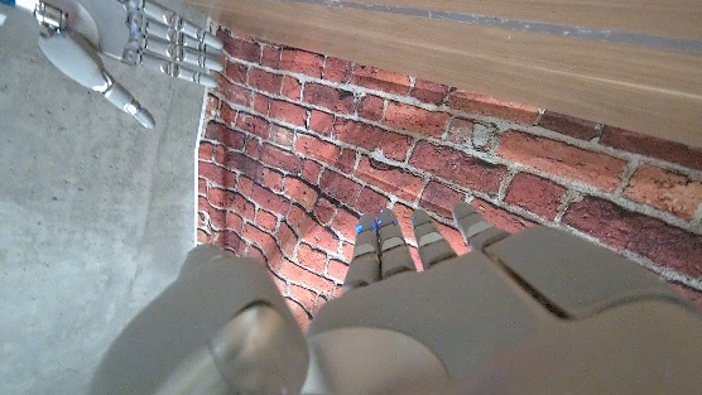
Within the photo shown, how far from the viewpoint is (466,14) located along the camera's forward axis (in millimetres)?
332

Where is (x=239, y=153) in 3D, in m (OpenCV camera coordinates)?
(-0.406, -0.147, 1.043)

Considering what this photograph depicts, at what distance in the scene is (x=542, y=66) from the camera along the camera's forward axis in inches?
14.57

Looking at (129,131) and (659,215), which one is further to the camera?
(129,131)

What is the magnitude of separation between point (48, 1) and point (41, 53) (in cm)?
53.5

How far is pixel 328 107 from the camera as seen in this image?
2.732 ft

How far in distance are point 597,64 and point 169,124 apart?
1.071 m

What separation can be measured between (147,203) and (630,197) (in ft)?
4.078

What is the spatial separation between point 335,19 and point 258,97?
0.567 m

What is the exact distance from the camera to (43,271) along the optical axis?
80.7 cm

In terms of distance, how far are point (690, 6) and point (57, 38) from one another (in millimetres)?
588

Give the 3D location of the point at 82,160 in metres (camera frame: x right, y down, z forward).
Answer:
(-0.738, -0.091, 0.798)

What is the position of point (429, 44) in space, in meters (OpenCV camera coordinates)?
(0.125, -0.221, 0.450)

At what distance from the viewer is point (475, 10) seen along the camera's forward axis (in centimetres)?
31.8

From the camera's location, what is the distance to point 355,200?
0.692m

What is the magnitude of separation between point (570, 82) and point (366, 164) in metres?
0.413

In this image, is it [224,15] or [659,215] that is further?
[224,15]

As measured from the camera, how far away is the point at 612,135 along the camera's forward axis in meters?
0.458

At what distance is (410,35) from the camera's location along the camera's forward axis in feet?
1.467

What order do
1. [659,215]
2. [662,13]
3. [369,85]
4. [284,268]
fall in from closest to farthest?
[662,13] → [659,215] → [369,85] → [284,268]

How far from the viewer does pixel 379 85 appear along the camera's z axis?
72.5 cm

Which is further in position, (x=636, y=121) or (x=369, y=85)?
(x=369, y=85)

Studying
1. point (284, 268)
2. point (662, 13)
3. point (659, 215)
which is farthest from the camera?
point (284, 268)
